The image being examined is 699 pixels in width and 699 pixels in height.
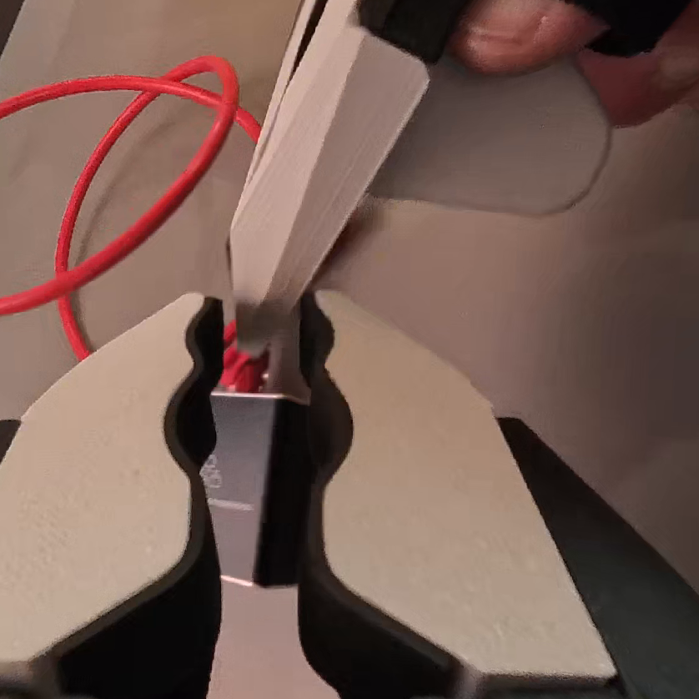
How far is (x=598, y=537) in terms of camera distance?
8.0cm

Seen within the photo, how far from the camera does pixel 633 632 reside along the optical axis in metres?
0.070

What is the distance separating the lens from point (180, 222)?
0.942ft

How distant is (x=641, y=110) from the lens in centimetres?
14.7

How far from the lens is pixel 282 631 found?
0.207 m

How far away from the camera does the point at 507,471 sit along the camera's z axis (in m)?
0.088

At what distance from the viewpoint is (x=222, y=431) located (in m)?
0.179
